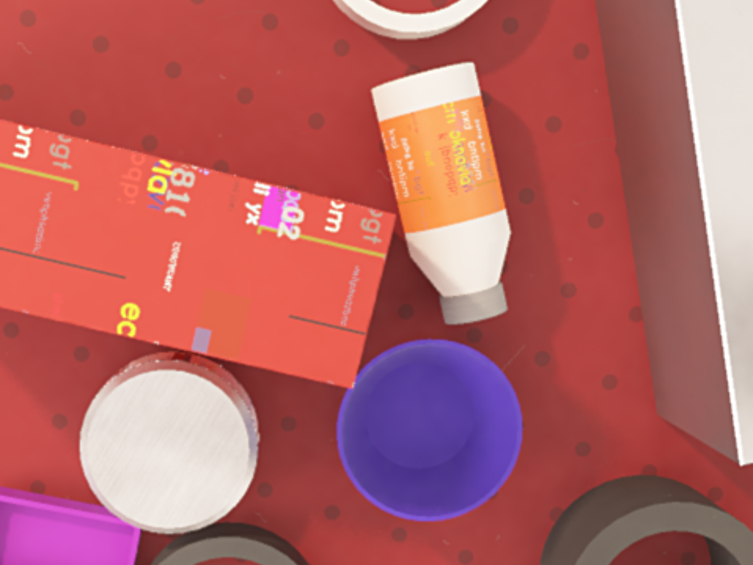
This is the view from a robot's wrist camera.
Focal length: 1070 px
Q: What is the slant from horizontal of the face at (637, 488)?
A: ~90°.
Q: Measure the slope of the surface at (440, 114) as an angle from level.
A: ~2°.
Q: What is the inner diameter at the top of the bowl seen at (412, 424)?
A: ~8.3 cm.
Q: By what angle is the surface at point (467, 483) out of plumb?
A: ~23°.
